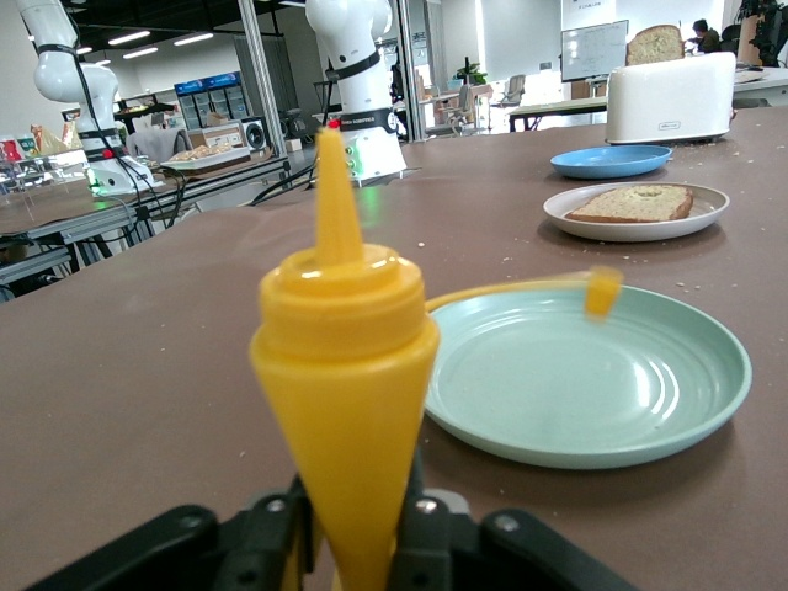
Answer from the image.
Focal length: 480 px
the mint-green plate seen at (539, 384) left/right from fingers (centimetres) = right by 10.1
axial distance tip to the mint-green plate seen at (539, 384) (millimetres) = 133
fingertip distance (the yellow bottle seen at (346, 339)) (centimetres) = 9.3
